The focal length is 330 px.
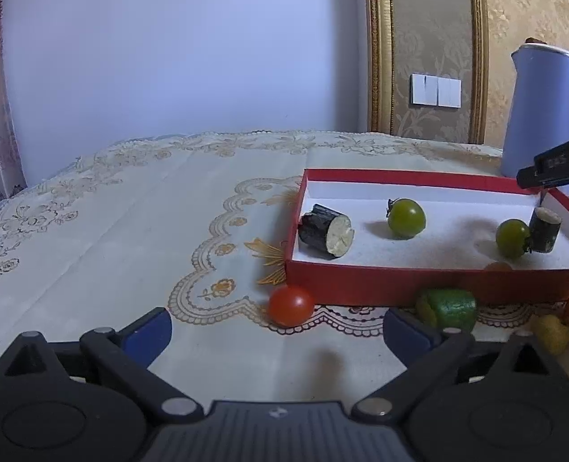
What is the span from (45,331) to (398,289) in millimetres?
247

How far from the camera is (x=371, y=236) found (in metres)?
0.295

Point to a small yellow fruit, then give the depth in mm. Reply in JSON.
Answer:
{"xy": [551, 334], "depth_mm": 146}

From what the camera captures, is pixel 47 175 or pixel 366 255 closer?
pixel 366 255

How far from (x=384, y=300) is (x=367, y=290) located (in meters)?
0.015

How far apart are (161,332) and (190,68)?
0.953 meters

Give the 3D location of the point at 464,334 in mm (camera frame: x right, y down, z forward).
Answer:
(57, 32, 91)

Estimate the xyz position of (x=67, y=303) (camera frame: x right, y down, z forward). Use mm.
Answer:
(-168, 56, 217)

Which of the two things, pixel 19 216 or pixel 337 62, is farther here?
pixel 337 62

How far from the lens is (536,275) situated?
0.184 m

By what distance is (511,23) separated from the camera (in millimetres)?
792

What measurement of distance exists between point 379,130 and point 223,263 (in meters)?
0.778

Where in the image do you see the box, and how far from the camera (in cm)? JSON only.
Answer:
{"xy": [421, 280], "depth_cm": 19.6}

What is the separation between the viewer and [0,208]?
0.414 metres

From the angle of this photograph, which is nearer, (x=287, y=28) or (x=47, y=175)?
(x=287, y=28)

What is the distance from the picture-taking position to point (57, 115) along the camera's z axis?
892 millimetres

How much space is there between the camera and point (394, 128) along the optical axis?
2.996 feet

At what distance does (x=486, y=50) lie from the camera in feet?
2.611

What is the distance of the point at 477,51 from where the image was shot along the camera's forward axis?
2.616 ft
